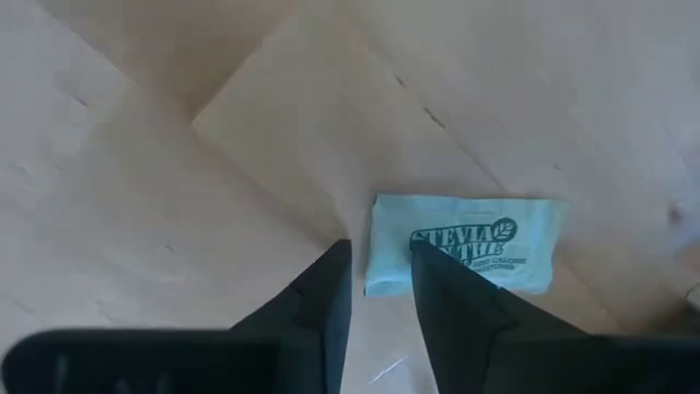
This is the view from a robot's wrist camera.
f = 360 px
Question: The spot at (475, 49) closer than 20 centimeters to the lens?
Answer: Yes

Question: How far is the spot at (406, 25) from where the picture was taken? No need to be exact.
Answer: Around 8 centimeters.

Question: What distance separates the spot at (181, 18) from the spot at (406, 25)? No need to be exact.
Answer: It's about 5 centimeters.

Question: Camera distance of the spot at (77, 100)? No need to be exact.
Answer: 8 centimeters.

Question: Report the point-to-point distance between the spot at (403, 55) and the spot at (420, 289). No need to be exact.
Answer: It comes to 6 centimeters.

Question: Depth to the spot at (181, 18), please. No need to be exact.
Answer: Maybe 8 centimeters.

